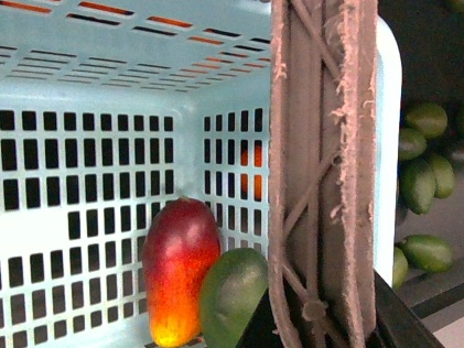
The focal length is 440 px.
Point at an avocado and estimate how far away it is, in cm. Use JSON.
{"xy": [427, 251], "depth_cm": 63.4}
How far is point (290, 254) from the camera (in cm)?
7.4
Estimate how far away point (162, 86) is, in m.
0.335
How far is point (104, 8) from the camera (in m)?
0.177
